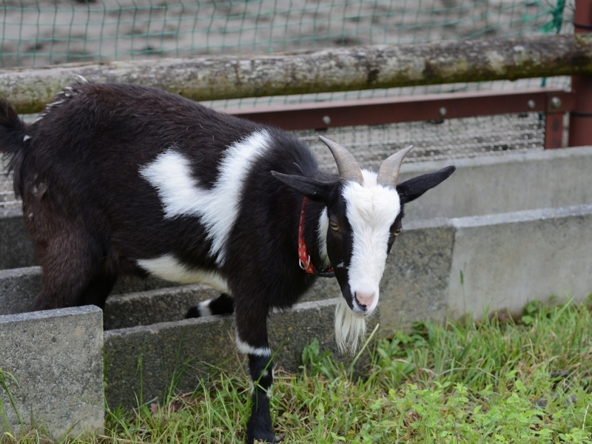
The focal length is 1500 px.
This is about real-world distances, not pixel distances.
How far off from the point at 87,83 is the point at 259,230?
1.28 meters

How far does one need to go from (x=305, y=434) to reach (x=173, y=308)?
4.51 feet

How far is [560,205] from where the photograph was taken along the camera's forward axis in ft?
33.1

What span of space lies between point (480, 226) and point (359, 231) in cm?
278

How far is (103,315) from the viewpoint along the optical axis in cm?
728

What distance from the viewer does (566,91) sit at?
10.9 metres

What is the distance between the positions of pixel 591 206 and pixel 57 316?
402 cm

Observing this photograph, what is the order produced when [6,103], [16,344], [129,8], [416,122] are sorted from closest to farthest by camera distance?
1. [16,344]
2. [6,103]
3. [416,122]
4. [129,8]

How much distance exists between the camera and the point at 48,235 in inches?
259

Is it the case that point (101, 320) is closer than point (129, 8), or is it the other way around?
point (101, 320)

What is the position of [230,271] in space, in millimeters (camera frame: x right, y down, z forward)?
(-280, 214, 6430)

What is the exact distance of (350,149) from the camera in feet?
34.9

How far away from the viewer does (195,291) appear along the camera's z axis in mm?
7582

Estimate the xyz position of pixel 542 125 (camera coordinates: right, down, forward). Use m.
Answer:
(1.83, -0.72, 11.15)

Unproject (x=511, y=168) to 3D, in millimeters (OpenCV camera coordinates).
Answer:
(1386, -345, 9656)

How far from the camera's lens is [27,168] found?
6645 millimetres

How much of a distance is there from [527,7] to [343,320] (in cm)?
786

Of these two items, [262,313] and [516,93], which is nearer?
[262,313]

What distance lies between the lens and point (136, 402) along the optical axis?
21.4ft

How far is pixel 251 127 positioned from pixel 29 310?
137 cm

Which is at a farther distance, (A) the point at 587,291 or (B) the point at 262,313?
(A) the point at 587,291

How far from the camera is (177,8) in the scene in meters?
13.6

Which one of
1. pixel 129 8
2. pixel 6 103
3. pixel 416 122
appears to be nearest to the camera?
pixel 6 103
